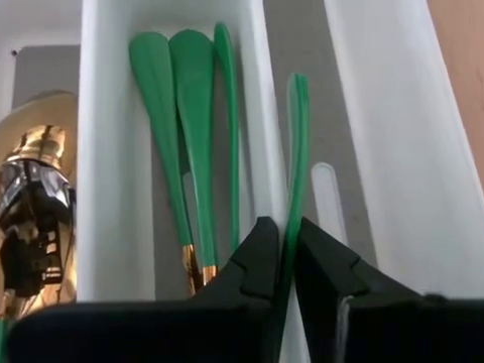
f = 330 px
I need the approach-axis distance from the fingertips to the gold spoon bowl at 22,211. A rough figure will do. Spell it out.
Nine millimetres

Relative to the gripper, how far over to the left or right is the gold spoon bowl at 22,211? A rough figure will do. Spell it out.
Ninety-two millimetres left

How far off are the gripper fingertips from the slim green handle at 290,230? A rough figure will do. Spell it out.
Fourteen millimetres

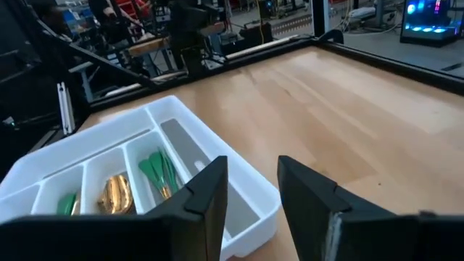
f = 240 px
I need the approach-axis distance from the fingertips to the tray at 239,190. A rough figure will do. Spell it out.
One hundred fifty-one millimetres

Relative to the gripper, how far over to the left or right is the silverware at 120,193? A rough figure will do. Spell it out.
One hundred forty-eight millimetres left

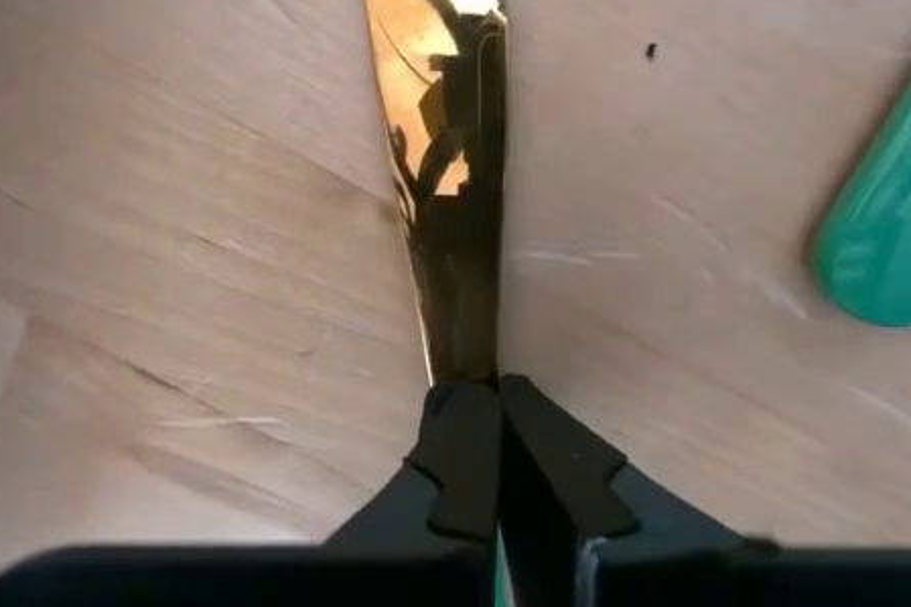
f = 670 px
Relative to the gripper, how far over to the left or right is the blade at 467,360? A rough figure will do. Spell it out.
Six millimetres left

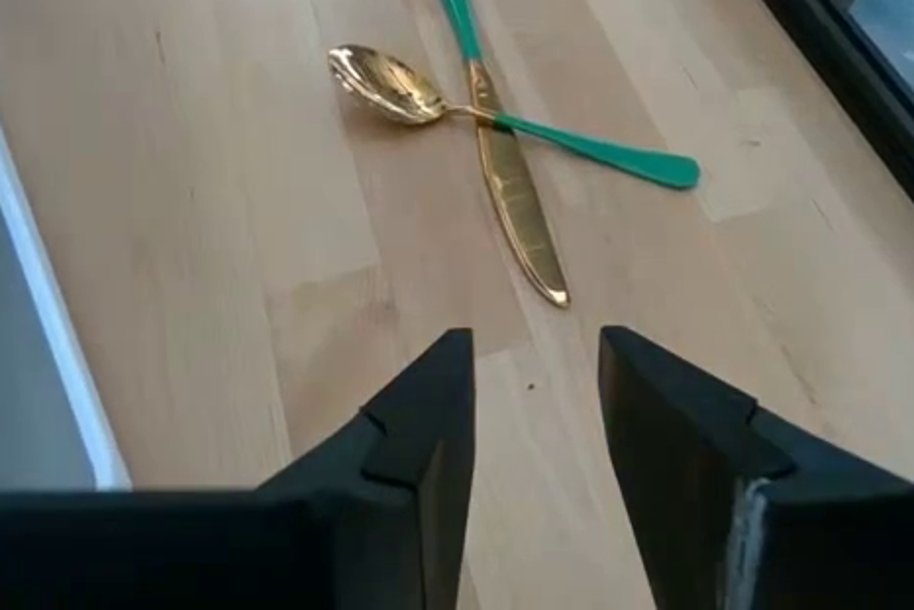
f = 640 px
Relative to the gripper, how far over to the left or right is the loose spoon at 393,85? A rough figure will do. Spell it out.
Forty-nine millimetres left

